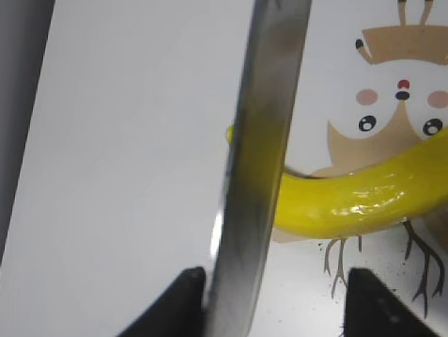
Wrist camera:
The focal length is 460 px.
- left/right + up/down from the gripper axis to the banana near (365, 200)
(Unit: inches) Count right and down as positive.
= (2, 1)
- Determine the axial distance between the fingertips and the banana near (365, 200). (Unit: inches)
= 5
